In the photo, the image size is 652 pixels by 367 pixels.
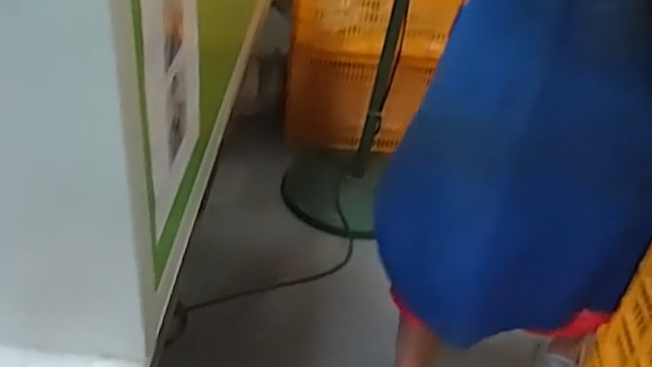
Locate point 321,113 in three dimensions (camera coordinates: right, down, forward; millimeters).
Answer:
(-30, -234, 2356)

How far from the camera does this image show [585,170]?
100.6 cm

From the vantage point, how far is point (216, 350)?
1661 millimetres

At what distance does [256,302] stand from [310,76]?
900 mm

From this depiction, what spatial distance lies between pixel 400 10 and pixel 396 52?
0.114 m

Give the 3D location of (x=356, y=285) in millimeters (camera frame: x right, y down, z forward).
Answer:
(73, 276, 1802)

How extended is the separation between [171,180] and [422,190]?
52.6 cm

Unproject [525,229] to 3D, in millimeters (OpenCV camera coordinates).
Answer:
(287, 72, 1039)

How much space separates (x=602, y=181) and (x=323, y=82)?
1.402 meters

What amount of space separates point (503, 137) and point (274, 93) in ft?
5.725

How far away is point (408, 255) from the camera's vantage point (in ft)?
3.734

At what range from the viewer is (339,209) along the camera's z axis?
2.090 meters

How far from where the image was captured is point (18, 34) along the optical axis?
0.552 m

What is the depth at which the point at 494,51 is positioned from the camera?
40.03 inches

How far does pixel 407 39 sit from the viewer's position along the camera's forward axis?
6.811ft

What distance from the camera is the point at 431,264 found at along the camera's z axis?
111.4cm

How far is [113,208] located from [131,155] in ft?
0.404

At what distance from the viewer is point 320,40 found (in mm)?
2262
